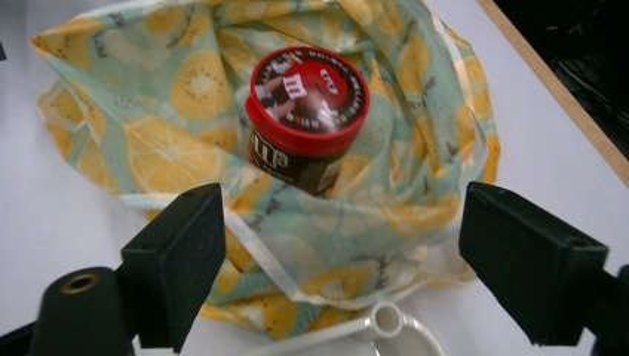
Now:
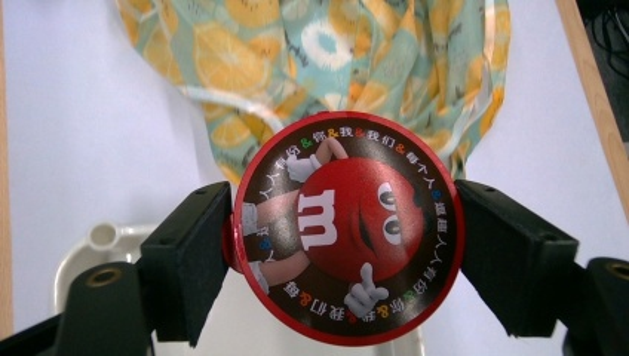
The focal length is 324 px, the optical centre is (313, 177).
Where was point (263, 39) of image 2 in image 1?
[216, 130]
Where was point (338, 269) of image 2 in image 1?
out of view
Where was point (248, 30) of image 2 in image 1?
[198, 123]
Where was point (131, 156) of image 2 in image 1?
hidden
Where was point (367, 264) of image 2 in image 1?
out of view
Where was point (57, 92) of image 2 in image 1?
out of view
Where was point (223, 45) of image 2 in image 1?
[161, 139]
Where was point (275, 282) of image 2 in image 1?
moved
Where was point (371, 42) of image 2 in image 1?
hidden
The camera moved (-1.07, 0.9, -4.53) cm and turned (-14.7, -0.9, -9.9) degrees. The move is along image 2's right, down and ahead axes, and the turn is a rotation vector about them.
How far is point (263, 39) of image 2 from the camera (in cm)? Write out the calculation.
In image 1: (216, 130)
Lens distortion: small
Corrected for the turn = (216, 130) rotated by (14.7, 0.9, 9.9) degrees = (232, 23)
Disparity in x = 232 − 263 = -31 px
Pixels from centre = 232 − 313 = -81 px
Depth = (focal length × move right − pixels from centre × move ahead) / disparity = (324 × (-1.07) − (-81) × (-4.53)) / (-31) = (-346.68 − 366.93) / (-31) = -713.61 / (-31) = 23.0 cm
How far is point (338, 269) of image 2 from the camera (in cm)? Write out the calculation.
In image 1: out of view, so can't triangulate
Estimated depth ≈ 8.3 cm
